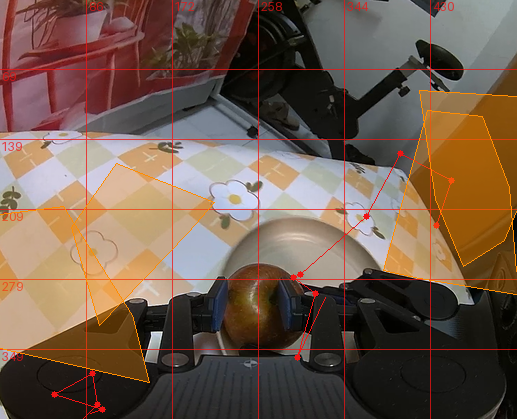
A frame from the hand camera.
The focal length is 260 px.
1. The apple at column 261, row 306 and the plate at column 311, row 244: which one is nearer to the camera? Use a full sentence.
For the apple at column 261, row 306 versus the plate at column 311, row 244, closer to the camera is the apple.
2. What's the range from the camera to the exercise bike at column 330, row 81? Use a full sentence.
The camera sees the exercise bike at column 330, row 81 at a depth of 33.8 in.
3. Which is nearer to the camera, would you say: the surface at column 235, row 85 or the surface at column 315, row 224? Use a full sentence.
Out of the surface at column 235, row 85 and the surface at column 315, row 224, closest to the camera is the surface at column 315, row 224.
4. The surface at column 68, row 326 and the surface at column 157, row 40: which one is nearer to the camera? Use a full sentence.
Of the surface at column 68, row 326 and the surface at column 157, row 40, the shallower in depth is the surface at column 68, row 326.
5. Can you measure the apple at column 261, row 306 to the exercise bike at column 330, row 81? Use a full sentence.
The estimated distance from the exercise bike at column 330, row 81 to the apple at column 261, row 306 is 36.6 in.
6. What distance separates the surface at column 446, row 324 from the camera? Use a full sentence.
The image puts the surface at column 446, row 324 at a depth of 5.1 in.
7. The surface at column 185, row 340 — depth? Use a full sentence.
The distance from the camera to the surface at column 185, row 340 is 2.7 in.
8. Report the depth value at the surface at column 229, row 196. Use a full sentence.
Relative to the camera, the surface at column 229, row 196 sits at a depth of 11.1 in.
